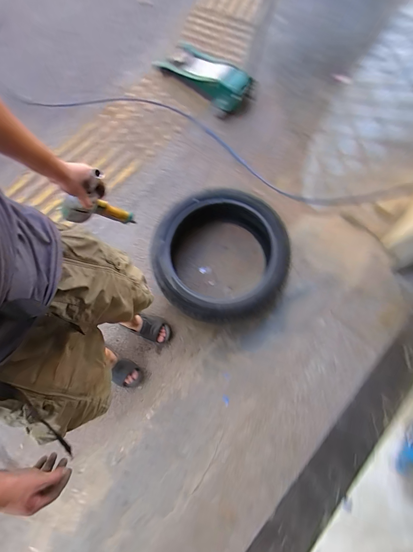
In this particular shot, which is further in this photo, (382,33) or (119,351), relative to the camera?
(382,33)

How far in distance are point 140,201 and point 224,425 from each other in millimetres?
1052

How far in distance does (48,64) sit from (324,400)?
207.2cm

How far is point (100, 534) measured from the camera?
0.94m

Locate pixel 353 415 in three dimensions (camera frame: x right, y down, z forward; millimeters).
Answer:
(586, 556, 1047)

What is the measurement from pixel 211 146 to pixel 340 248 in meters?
0.79

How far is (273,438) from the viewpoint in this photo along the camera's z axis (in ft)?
3.31

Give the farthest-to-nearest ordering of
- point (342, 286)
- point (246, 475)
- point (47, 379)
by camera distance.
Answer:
point (342, 286)
point (246, 475)
point (47, 379)

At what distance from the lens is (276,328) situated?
1130 mm

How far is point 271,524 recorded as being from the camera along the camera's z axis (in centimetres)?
97.2

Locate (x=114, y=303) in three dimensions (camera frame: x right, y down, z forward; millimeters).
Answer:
(-219, 64, 621)

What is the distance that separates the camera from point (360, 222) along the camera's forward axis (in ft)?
3.92

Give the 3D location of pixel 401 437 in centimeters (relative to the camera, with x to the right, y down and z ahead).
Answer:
(74.6, 62.0, 100.4)

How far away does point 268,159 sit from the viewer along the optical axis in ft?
4.25

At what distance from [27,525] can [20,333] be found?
3.428 ft

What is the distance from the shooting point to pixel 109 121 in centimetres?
125.3

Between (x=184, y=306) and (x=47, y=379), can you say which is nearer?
(x=47, y=379)

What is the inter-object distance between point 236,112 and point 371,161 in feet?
2.21

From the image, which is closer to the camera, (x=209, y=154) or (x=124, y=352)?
(x=124, y=352)

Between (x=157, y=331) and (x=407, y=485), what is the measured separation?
3.608 ft

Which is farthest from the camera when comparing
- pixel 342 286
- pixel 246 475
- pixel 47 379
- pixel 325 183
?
pixel 325 183

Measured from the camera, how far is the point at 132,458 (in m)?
1.03

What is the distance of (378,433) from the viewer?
1.06m
